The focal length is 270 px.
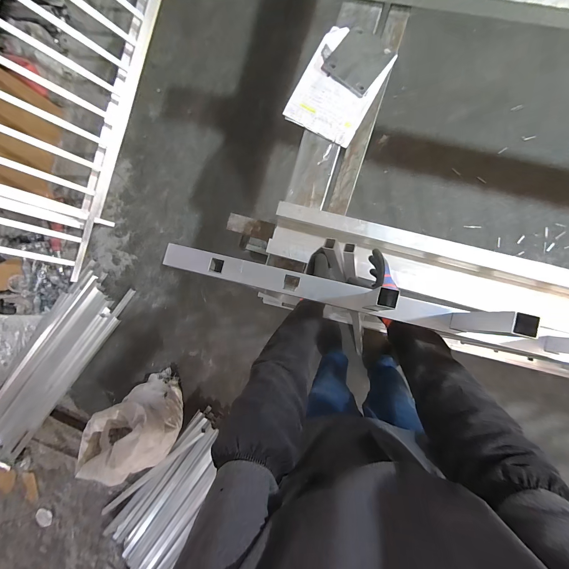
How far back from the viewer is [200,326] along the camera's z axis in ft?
4.899

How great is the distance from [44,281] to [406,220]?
2007mm

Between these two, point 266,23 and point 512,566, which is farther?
point 266,23

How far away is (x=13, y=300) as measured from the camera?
151.8 centimetres

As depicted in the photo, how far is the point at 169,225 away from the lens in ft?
4.972

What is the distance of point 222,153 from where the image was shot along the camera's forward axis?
4.614 feet

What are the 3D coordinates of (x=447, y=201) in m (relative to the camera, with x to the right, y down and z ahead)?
(0.784, -0.399, 1.315)

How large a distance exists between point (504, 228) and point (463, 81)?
753 millimetres

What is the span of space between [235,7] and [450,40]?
1.049 meters

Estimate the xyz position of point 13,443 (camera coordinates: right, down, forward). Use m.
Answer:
(-1.523, 0.894, 1.532)

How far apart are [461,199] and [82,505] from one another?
266.4 cm

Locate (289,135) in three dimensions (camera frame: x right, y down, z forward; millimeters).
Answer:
(23, -714, 1307)

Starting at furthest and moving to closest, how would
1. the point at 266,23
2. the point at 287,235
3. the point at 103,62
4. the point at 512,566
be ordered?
the point at 103,62
the point at 266,23
the point at 287,235
the point at 512,566

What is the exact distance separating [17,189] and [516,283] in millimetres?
2238

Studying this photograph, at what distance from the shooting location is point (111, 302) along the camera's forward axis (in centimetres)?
152.6

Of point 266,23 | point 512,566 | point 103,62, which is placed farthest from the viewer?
point 103,62

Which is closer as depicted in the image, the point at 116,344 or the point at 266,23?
the point at 266,23

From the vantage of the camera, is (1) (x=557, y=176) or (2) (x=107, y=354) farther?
(2) (x=107, y=354)

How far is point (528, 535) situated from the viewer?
25.7 centimetres

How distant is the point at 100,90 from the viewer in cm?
154.0

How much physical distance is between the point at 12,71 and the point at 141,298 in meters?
1.214

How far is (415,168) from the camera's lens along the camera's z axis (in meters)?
1.328

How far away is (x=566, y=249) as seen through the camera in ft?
4.055
